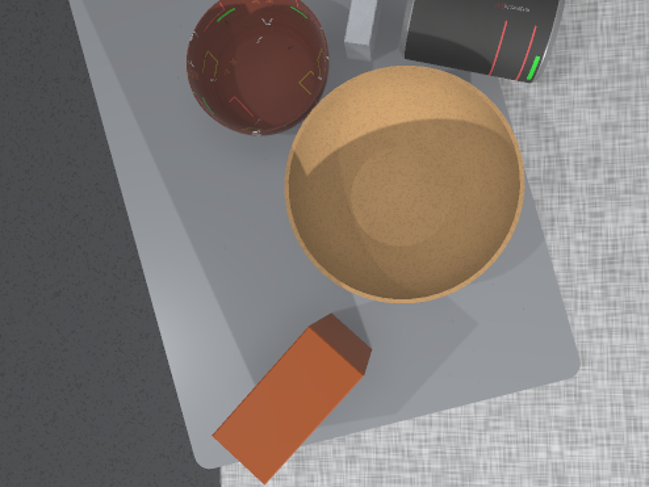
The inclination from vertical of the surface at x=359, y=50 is 0 degrees.
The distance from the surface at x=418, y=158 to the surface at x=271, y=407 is 25 centimetres.
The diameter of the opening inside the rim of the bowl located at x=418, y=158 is 17 centimetres.
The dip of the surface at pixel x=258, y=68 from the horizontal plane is 0 degrees.
